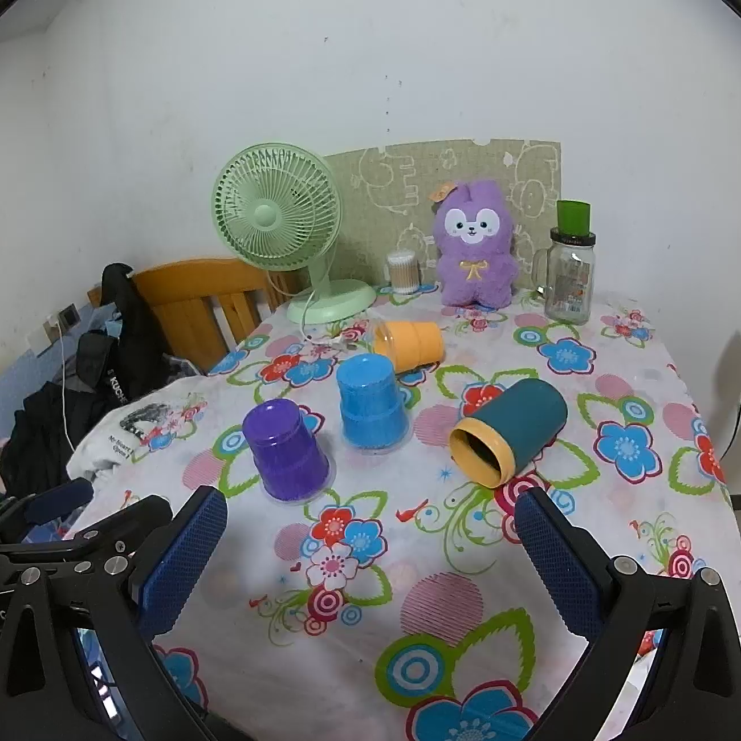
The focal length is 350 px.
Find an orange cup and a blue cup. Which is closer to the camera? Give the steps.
Orange cup: at (410, 345), depth ≈ 40.9 cm
Blue cup: at (372, 402), depth ≈ 31.5 cm
Compare the depths: 31.5 < 40.9
Closer to the camera: blue cup
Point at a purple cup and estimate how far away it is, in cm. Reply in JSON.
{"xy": [290, 451], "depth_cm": 28.5}
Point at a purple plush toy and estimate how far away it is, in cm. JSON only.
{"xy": [475, 251], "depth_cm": 51.4}
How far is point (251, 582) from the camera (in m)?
0.249
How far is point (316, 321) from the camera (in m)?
0.617
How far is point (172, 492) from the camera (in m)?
0.342
